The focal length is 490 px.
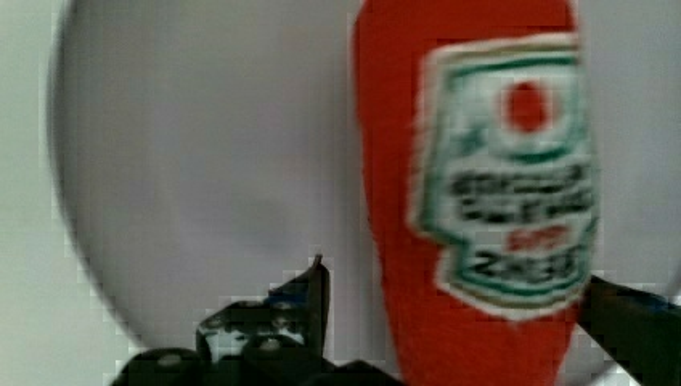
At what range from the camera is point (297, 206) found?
0.195m

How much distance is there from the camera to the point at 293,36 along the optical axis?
191mm

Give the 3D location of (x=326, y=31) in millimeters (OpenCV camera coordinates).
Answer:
(-8, -61, 192)

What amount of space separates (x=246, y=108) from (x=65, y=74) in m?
0.070

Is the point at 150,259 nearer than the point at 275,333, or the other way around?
the point at 275,333

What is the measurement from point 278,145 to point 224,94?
1.13 inches

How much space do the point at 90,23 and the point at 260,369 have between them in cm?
15.6

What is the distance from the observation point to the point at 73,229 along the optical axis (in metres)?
0.190

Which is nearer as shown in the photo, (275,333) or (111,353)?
(275,333)

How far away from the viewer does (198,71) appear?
0.191 meters

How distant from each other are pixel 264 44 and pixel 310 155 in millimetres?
46

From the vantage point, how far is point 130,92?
0.622 ft

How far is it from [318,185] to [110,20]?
100mm

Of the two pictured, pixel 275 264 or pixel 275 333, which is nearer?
pixel 275 333

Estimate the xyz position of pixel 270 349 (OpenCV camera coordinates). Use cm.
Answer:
(-1.6, 3.2, 9.9)

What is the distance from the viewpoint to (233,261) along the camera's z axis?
194mm

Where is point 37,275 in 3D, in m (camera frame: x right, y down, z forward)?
(-0.118, 0.033, 0.187)

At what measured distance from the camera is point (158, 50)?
0.188 metres

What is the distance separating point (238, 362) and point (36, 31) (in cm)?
16.0

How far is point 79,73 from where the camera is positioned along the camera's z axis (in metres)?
0.189

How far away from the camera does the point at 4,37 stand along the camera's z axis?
0.187 m
